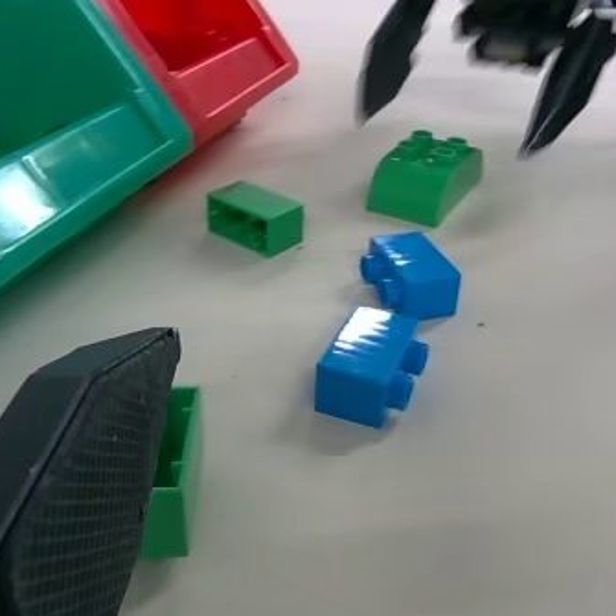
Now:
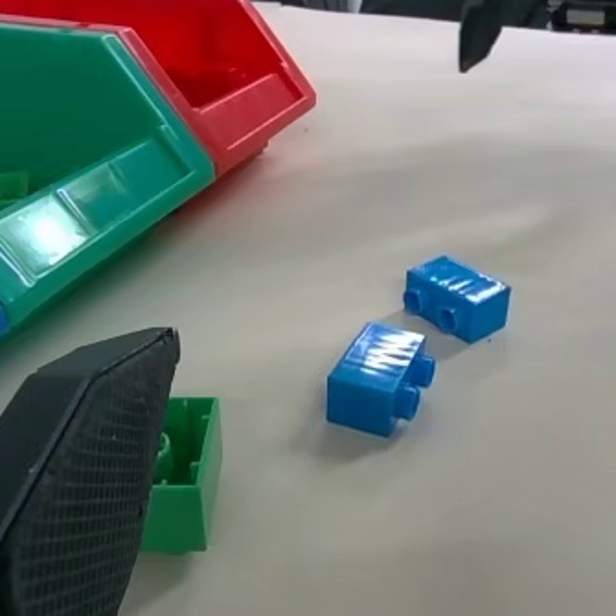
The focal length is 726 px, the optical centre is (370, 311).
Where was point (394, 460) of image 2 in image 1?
[385, 449]
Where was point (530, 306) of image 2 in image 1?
[523, 289]
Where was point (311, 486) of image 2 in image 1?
[301, 482]
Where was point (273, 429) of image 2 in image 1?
[258, 419]
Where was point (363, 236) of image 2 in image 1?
[347, 212]
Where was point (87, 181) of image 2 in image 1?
[56, 148]
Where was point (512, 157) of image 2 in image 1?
[499, 132]
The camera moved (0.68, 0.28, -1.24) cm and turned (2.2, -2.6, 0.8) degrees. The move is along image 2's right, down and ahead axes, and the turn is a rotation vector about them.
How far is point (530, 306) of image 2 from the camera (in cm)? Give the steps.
Match in image 1: (523, 289)
Lens distortion: small
With the camera's turn undone = (523, 289) rotated by (-2.2, 2.6, -0.8) degrees = (558, 314)
Parallax in x = 558 − 530 = 28 px
Pixels from centre = 558 − 370 = 188 px
Depth = (focal length × move right − pixels from centre × move ahead) / parallax = (726 × 0.68 − 188 × (-1.24)) / 28 = (493.68 − (-233.12)) / 28 = 726.8 / 28 = 26.0 cm
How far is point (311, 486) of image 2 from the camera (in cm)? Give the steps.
Match in image 1: (301, 482)
Lens distortion: small
With the camera's turn undone = (301, 482) rotated by (-2.2, 2.6, -0.8) degrees = (336, 512)
Parallax in y = 512 − 486 = 26 px
Pixels from centre = 512 − 311 = 201 px
Depth = (focal length × move down − pixels from centre × move ahead) / parallax = (726 × 0.28 − 201 × (-1.24)) / 26 = (203.28 − (-249.24)) / 26 = 452.52 / 26 = 17.4 cm
